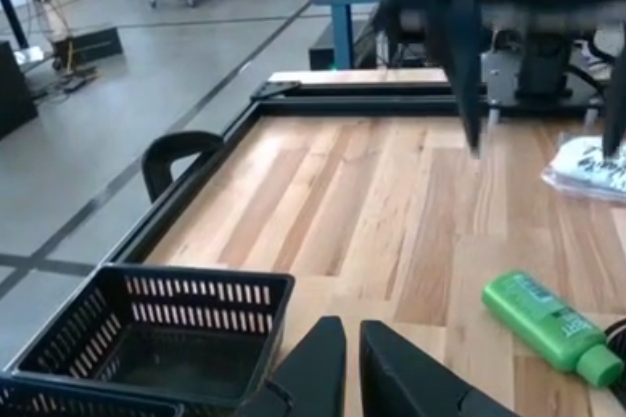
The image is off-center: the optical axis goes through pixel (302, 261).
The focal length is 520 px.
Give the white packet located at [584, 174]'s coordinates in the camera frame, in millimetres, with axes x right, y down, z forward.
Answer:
(270, -82, 493)
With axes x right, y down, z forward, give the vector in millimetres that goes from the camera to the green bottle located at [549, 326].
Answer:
(160, 42, 336)
